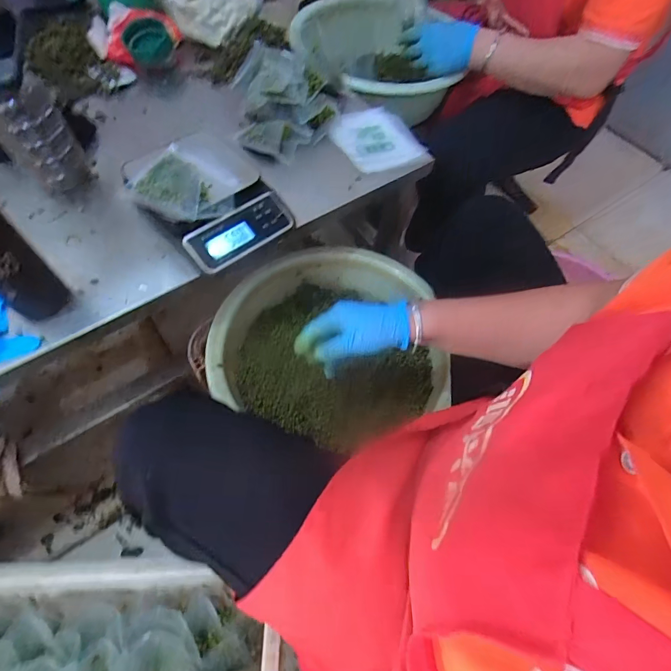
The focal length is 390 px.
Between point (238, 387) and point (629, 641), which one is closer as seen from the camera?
point (629, 641)

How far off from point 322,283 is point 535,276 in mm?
649

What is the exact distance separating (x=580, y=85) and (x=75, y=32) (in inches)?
35.39

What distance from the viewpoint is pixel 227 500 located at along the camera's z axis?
1.275 feet

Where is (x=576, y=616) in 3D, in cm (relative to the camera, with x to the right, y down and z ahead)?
(9.5, 11.0, 15.3)

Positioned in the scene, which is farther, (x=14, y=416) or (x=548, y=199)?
(x=548, y=199)

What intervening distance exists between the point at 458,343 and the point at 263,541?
28.3 cm

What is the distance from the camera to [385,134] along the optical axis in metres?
0.66

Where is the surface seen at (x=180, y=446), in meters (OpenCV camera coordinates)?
(-0.159, 0.114, 0.399)

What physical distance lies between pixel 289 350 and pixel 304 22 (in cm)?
60.8

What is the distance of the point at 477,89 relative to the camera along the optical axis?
794mm

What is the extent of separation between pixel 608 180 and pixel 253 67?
1207mm

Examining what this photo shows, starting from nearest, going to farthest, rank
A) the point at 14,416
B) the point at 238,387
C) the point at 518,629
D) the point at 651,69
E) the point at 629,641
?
the point at 629,641 → the point at 518,629 → the point at 238,387 → the point at 14,416 → the point at 651,69

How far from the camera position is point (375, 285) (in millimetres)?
717

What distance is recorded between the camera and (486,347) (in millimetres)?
425

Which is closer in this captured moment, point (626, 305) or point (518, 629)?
point (518, 629)

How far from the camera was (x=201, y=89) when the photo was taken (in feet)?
2.34

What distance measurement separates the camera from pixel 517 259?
40.11 inches

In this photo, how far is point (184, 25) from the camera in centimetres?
72.0

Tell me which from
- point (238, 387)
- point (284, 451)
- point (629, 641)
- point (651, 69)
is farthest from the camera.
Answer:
point (651, 69)

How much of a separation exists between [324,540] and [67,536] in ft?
2.18

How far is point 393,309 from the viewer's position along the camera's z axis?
0.45 metres

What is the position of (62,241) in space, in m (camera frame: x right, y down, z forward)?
(-0.359, -0.124, 0.513)
